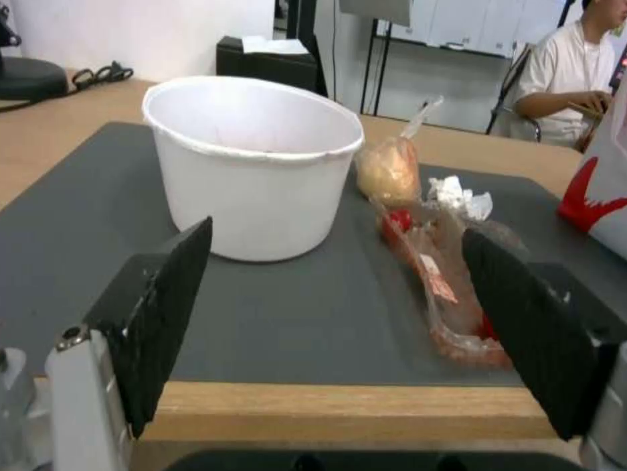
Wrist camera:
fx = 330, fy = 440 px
camera distance: the point at 31,346 less than the point at 379,23? (yes/no) -> yes
Give me the range from the camera to the point at 581,295. (Unit: m) -> Roughly 0.083 meters.
i need the depth for the point at 569,405
(Unit: m) -> About 0.079 meters.
Between the point at 31,346 and the point at 134,163, what's the distance (m)? -> Looks like 0.257 meters.
Looking at this photo, is the point at 309,327 farther from the camera than the point at 134,163? (yes/no) -> no
